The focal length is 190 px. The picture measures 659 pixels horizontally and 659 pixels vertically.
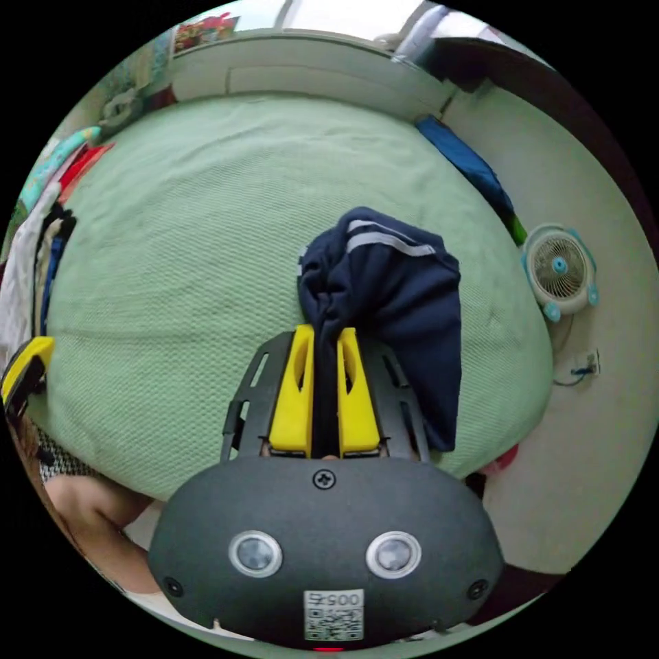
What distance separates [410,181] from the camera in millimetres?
327

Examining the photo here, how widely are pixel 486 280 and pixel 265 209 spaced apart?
0.401m

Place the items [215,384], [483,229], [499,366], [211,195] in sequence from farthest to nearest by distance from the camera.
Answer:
1. [483,229]
2. [499,366]
3. [211,195]
4. [215,384]

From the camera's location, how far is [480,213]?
384mm

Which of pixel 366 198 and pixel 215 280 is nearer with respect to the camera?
pixel 215 280

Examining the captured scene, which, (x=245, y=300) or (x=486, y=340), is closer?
(x=245, y=300)

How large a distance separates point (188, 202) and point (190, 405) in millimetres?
282

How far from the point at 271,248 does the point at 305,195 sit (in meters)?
0.111

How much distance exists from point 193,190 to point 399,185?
1.236ft

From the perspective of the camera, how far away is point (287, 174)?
0.246 meters

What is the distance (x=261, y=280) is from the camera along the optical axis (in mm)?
194

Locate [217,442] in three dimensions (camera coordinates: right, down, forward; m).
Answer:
(-0.110, 0.103, 0.149)

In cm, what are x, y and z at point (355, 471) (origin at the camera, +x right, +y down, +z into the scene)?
(0.7, 3.8, 4.6)

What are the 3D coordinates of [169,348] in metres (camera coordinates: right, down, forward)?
(-0.169, 0.013, 0.159)

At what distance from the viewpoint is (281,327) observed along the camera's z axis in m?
0.189

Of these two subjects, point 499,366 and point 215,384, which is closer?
point 215,384

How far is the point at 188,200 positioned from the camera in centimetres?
19.9

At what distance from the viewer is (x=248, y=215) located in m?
0.212

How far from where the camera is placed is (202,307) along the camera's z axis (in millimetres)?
176

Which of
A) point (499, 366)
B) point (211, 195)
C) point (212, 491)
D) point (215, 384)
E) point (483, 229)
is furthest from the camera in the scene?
point (483, 229)

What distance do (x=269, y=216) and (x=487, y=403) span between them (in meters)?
0.420

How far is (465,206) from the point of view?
368 mm

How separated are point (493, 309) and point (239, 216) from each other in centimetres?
43.7
